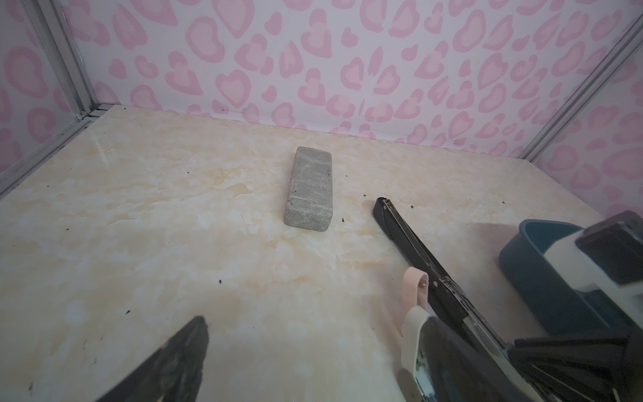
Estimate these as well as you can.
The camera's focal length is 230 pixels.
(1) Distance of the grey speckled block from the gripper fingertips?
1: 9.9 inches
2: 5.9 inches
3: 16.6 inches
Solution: 1
